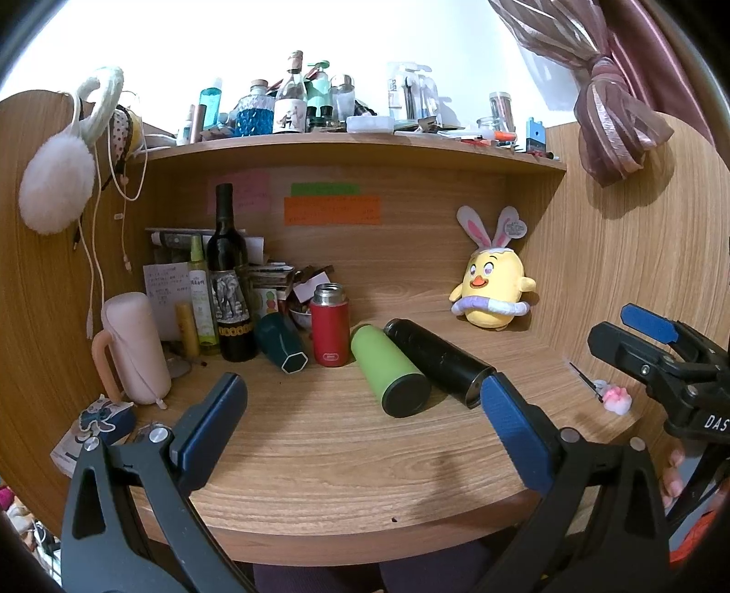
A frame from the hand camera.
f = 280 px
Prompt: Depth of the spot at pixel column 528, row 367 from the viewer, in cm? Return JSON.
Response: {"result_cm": 43.0}

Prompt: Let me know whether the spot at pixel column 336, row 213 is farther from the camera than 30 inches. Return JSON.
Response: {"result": false}

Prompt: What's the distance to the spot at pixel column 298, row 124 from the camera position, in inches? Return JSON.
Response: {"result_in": 14.2}

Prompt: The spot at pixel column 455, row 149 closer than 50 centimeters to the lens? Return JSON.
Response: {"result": true}

